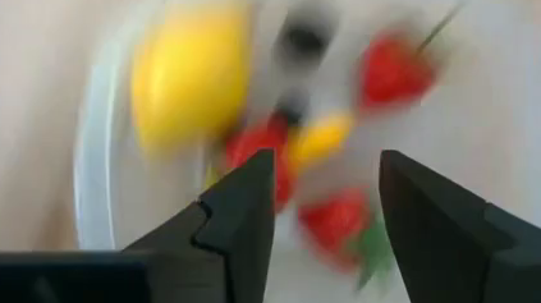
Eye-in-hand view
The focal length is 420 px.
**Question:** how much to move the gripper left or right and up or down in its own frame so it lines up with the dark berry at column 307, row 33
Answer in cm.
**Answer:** Left: 0.4 centimeters and up: 2.0 centimeters.

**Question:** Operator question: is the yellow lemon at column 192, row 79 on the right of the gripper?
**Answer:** No.

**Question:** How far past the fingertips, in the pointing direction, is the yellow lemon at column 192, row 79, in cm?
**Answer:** 2.3 centimeters.

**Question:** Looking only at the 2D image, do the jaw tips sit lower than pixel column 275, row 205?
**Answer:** No.

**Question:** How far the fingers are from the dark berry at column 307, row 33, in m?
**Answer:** 0.076 meters.

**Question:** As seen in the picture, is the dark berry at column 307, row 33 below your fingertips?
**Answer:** No.

